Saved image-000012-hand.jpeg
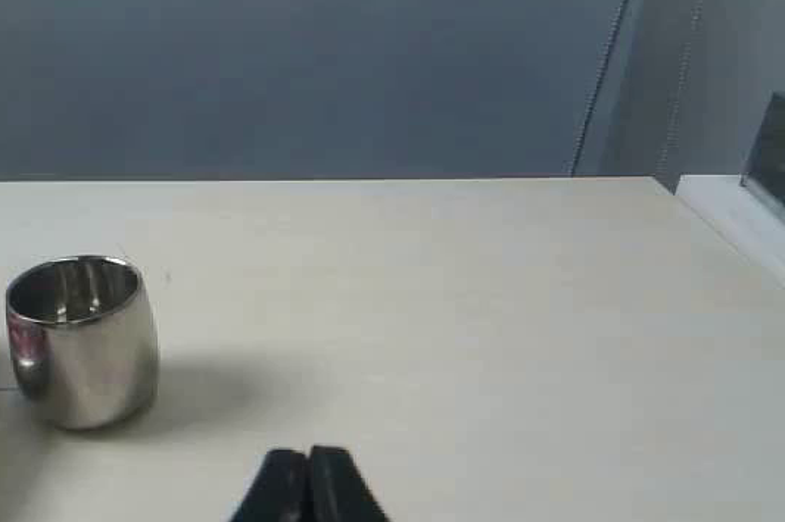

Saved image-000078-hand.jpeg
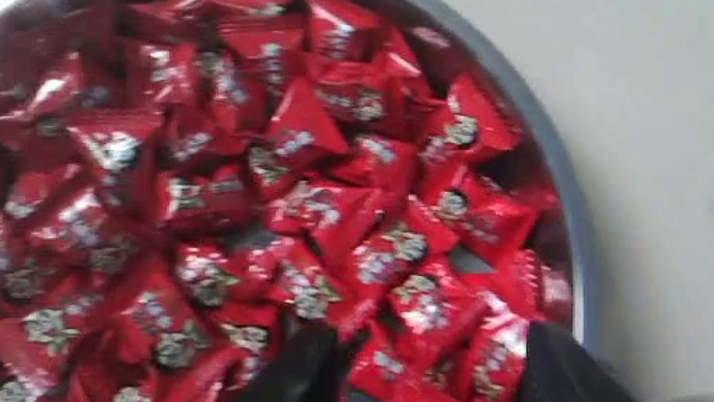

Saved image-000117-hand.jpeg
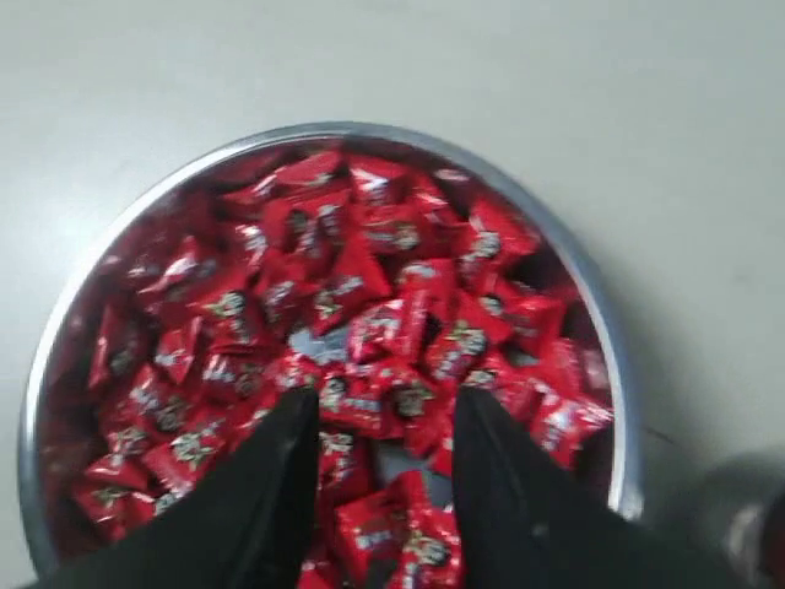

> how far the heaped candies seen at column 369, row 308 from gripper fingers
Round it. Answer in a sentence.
From the fingertips, the distance to the heaped candies seen at column 369, row 308 comes to 14 centimeters.
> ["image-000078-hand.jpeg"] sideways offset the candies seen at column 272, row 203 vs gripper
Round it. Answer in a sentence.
Measured sideways from the fingers, the position of the candies seen at column 272, row 203 is 6 centimeters left.
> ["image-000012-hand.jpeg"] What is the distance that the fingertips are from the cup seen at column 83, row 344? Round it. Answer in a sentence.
The separation between the fingertips and the cup seen at column 83, row 344 measures 25 centimeters.
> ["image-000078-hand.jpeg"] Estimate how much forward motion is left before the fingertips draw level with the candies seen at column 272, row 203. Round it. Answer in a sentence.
The approach depth from the fingertips to the candies seen at column 272, row 203 is about 13 centimeters.
